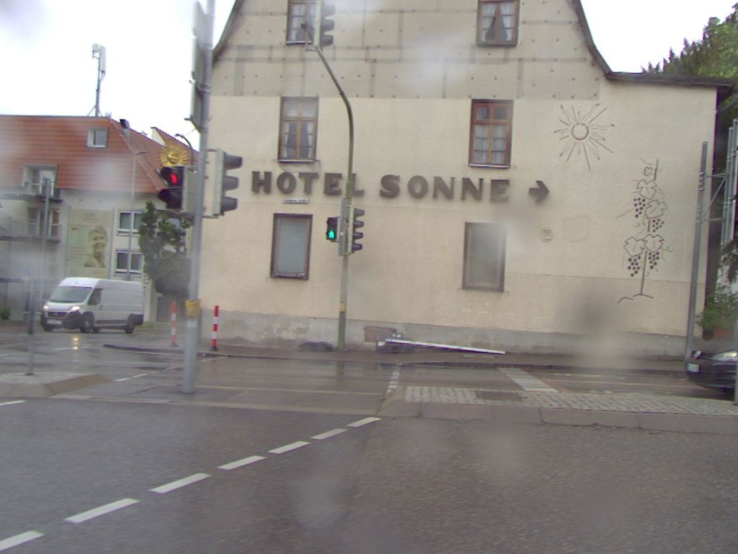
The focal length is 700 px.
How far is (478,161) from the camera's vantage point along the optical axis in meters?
18.1

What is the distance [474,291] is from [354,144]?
15.9 feet

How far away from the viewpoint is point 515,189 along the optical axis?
18.0 metres

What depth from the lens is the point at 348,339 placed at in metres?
18.3

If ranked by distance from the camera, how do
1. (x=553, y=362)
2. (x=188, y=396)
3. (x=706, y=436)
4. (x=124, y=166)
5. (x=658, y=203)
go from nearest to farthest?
1. (x=706, y=436)
2. (x=188, y=396)
3. (x=553, y=362)
4. (x=658, y=203)
5. (x=124, y=166)

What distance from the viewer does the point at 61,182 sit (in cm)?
4882

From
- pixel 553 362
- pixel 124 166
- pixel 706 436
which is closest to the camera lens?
pixel 706 436

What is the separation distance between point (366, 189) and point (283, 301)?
141 inches

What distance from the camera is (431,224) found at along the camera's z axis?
716 inches

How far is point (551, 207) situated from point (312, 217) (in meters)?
6.11

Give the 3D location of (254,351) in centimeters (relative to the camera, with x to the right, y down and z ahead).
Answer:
(-274, 170, 1645)

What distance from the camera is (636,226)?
17.7 m

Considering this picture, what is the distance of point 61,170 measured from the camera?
161 feet

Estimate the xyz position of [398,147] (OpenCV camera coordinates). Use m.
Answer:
(0.74, -3.23, 18.32)

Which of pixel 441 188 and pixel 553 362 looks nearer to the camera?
pixel 553 362

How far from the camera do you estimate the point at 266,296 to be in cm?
1857

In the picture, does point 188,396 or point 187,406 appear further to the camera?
point 188,396

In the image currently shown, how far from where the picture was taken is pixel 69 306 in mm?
29925

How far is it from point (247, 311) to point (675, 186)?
36.6ft

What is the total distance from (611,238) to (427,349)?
5.24 m

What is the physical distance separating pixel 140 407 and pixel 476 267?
12.0 metres

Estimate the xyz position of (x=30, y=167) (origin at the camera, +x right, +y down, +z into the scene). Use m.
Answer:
(-25.16, -7.79, 50.67)

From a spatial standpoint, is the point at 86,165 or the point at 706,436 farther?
the point at 86,165
